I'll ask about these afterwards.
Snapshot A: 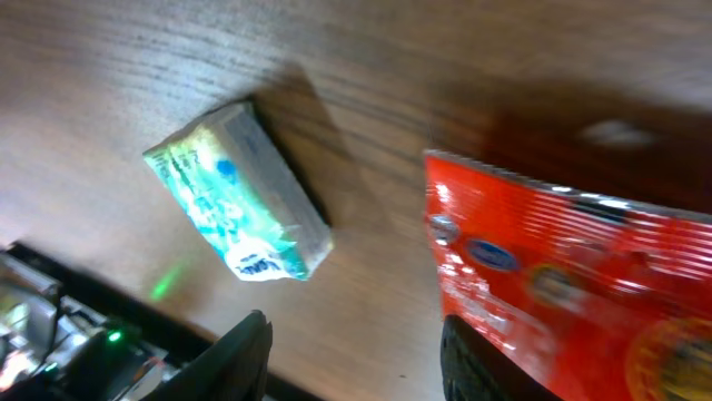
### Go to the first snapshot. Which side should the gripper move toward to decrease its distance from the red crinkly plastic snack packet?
right

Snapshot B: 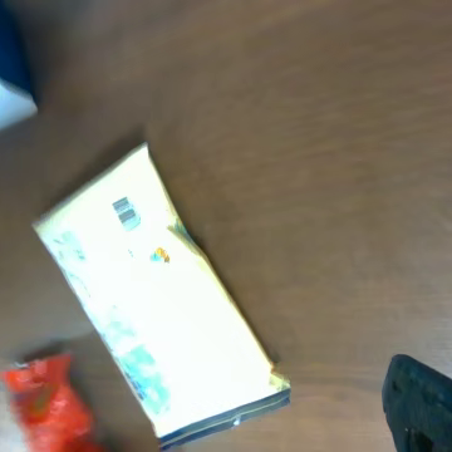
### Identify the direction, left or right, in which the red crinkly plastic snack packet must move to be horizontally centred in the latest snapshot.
right

